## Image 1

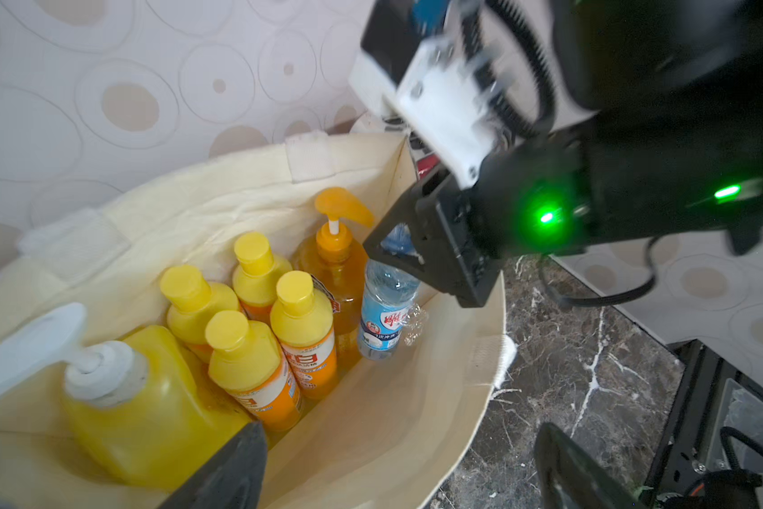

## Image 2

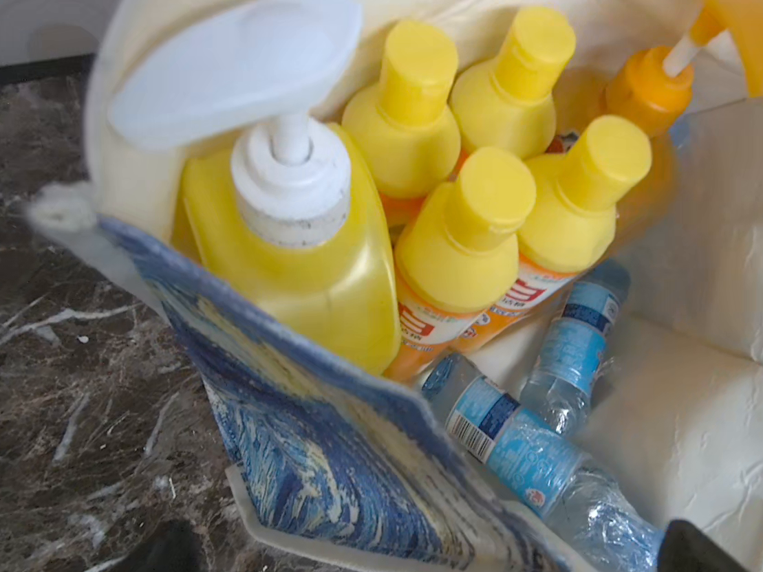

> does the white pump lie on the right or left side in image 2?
left
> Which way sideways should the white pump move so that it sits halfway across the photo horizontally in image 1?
right
